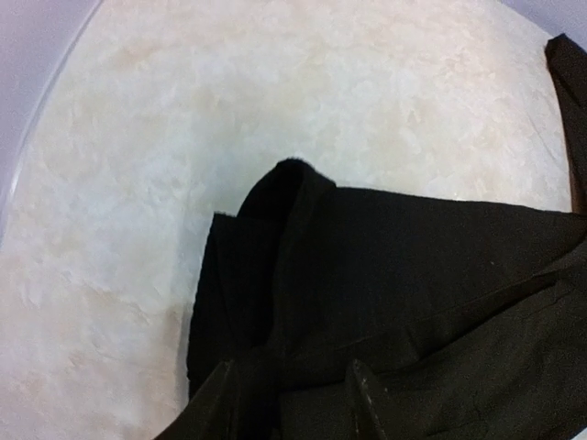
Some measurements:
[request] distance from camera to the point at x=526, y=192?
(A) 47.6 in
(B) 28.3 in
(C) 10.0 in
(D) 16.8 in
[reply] C
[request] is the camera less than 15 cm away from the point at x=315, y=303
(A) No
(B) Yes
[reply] A
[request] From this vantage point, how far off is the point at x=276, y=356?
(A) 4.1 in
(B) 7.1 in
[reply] B
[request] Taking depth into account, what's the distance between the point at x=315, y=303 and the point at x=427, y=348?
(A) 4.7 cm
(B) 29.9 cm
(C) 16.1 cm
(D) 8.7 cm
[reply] D
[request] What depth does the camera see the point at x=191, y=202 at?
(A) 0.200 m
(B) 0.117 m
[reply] A
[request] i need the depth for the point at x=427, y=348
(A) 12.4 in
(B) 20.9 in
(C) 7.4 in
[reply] C
